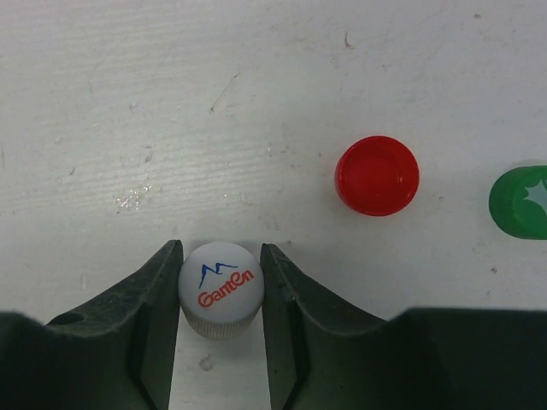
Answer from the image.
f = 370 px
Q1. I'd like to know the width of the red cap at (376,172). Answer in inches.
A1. Roughly 1.3 inches.

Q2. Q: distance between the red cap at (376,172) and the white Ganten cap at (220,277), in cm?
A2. About 7.8 centimetres, straight-line.

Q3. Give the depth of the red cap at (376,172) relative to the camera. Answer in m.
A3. Roughly 0.151 metres.

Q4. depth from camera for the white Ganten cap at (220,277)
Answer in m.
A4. Looks like 0.124 metres.

